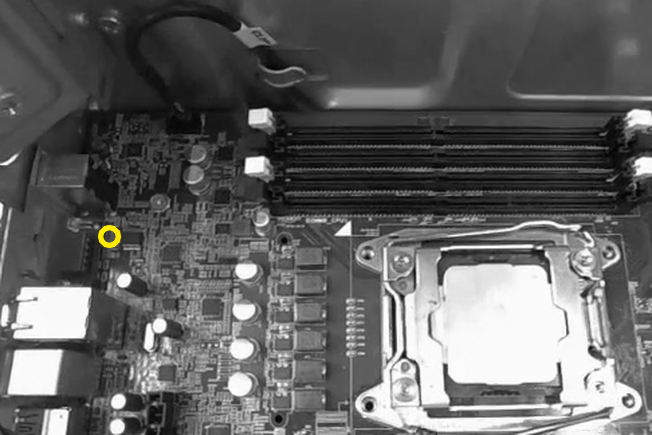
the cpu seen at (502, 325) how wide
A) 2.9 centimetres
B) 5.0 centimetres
B) 5.0 centimetres
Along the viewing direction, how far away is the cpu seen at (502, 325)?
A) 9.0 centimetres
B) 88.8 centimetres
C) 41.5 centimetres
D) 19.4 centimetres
D) 19.4 centimetres
